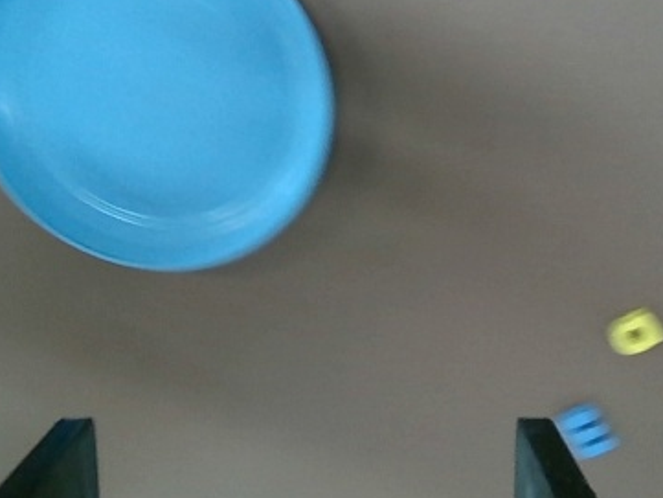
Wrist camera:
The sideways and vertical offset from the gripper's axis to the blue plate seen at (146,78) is 10.4 centimetres to the left and 8.9 centimetres up.
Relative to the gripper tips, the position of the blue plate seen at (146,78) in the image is higher.
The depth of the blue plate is 39.0 centimetres.
